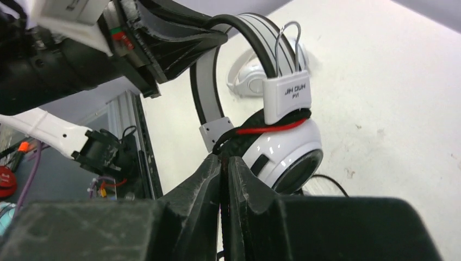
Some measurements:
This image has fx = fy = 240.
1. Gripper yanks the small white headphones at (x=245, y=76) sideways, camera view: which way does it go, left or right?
left
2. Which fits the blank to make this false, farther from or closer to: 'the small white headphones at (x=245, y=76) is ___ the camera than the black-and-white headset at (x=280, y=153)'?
closer to
